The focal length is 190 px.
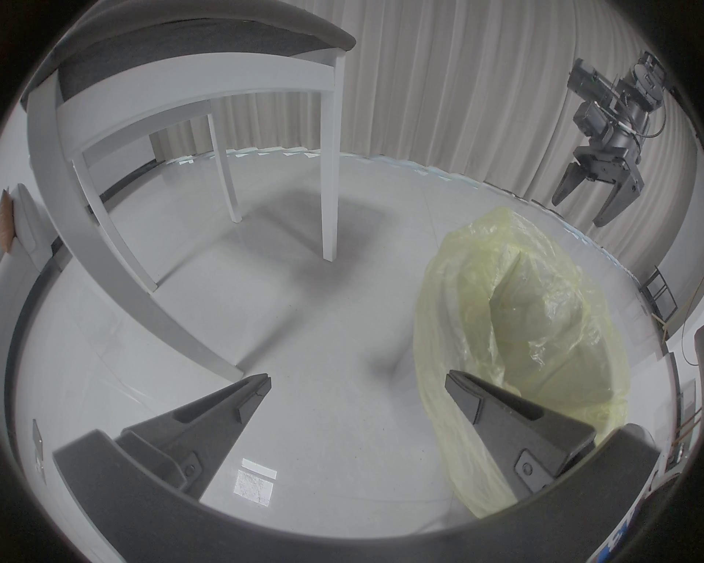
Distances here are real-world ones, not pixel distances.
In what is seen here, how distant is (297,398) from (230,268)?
35.4 centimetres

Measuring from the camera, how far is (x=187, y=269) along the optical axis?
416mm

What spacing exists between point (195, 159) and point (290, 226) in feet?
5.495

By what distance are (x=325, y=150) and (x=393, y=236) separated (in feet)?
1.131

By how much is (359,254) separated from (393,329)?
22.4 centimetres

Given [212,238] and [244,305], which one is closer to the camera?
[244,305]

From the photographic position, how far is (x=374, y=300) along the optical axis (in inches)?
16.24

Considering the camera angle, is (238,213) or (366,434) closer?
(366,434)

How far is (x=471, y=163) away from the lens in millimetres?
1023

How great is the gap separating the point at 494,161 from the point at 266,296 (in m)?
1.532

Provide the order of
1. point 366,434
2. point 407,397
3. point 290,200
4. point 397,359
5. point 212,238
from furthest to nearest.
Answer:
point 290,200, point 212,238, point 397,359, point 407,397, point 366,434

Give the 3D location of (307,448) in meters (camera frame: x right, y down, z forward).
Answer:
(-0.068, 0.248, 0.225)

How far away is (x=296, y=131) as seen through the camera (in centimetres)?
108.4

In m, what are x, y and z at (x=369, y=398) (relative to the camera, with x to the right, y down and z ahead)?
(0.028, 0.191, 0.283)

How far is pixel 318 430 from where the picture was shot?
245 mm

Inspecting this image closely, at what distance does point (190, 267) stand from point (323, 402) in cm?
48.5

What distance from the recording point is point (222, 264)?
0.440 meters

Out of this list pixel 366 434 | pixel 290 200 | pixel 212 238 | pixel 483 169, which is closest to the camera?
pixel 366 434

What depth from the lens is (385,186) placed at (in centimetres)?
82.1

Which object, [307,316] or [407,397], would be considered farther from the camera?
[307,316]

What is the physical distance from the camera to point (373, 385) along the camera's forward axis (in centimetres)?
29.8

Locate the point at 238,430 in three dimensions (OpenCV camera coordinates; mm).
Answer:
(-49, 63, 61)

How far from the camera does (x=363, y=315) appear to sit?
0.385 metres
